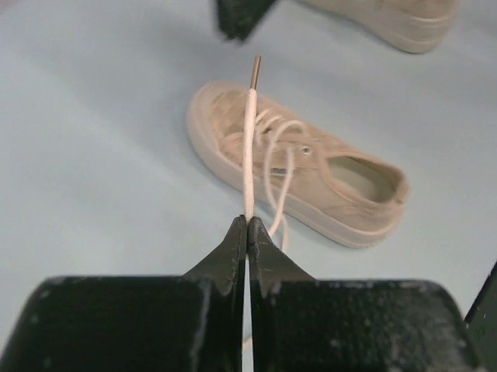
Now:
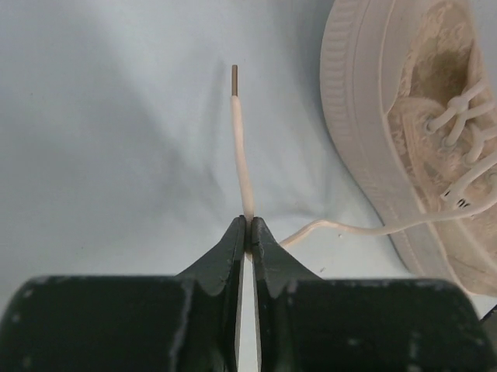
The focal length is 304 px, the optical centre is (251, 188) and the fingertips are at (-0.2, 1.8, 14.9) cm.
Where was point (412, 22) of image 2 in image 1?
[204, 110]
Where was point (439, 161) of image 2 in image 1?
[261, 156]
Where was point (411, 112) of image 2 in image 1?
[229, 143]
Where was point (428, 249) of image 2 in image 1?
[310, 212]
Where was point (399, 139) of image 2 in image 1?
[232, 158]
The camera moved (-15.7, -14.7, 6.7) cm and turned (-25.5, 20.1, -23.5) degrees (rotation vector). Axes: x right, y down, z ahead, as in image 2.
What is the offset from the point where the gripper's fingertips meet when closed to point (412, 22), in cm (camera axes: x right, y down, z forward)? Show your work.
Same point in image 1: (204, 110)
Lens distortion: small
Without the rotation = (204, 110) rotated by (25.5, -20.1, 23.5) degrees = (141, -134)
Disparity in x = 141 − 412 = -271 px
Pixels from centre = 141 − 251 = -110 px
Depth = (focal length × move right − pixels from centre × move ahead) / disparity = (304 × (-15.7) − (-110) × 6.7) / (-271) = (-4772.8 − (-737)) / (-271) = -4035.8 / (-271) = 14.9 cm
Right of the camera ≈ 8.0 cm
Down from the camera ≈ -8.3 cm
From the fingertips = (right, down, depth) − fingertips = (8.0, -8.3, 14.9) − (-0.2, 1.8, 14.9) = (8.2, -10.1, 0.0) cm
Would the fingertips close on that exact spot? no
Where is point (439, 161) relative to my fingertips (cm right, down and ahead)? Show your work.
Same point in image 1: (261, 156)
Lens distortion: small
Without the rotation = (261, 156) rotated by (25.5, -20.1, 23.5) degrees = (192, -17)
Disparity in x = 192 − 439 = -247 px
Pixels from centre = 192 − 251 = -59 px
Depth = (focal length × move right − pixels from centre × move ahead) / disparity = (304 × (-15.7) − (-59) × 6.7) / (-247) = (-4772.8 − (-395.3)) / (-247) = -4377.5 / (-247) = 17.7 cm
Right of the camera ≈ 11.1 cm
Down from the camera ≈ -1.6 cm
From the fingertips = (right, down, depth) − fingertips = (11.1, -1.6, 17.7) − (-0.2, 1.8, 14.9) = (11.3, -3.4, 2.8) cm
Would the fingertips close on that exact spot? no
